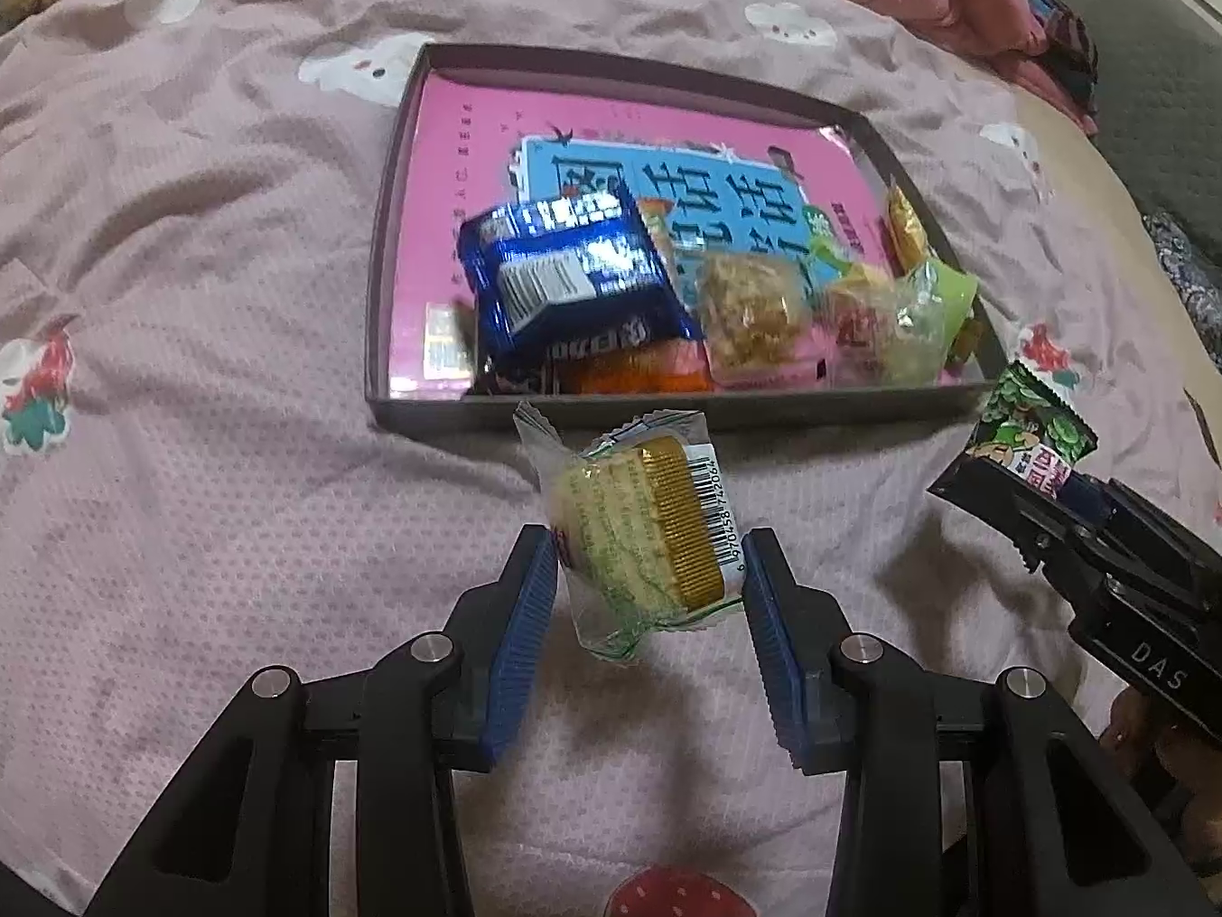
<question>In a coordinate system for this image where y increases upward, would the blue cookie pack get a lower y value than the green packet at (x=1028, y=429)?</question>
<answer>no</answer>
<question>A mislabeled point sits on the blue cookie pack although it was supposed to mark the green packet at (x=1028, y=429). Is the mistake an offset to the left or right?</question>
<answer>left</answer>
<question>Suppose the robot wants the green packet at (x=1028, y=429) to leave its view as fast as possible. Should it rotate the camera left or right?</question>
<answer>left</answer>
